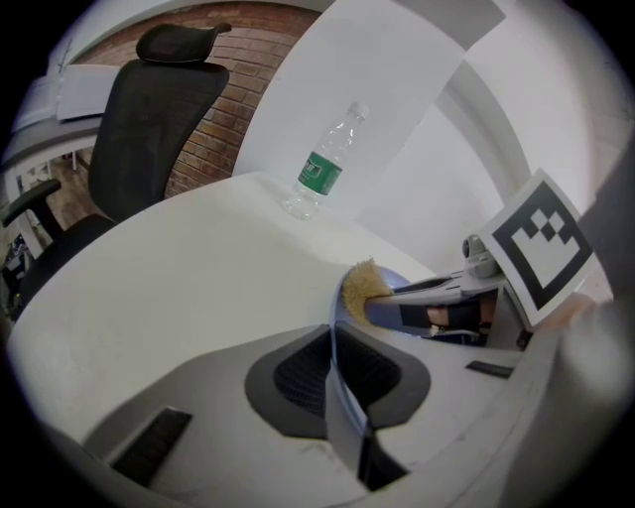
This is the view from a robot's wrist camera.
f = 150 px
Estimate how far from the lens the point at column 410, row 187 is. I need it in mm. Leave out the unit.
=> 472
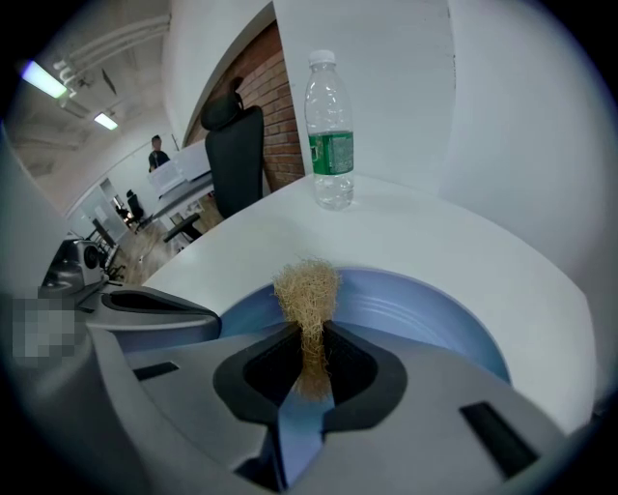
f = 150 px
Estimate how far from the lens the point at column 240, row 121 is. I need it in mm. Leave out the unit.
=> 399
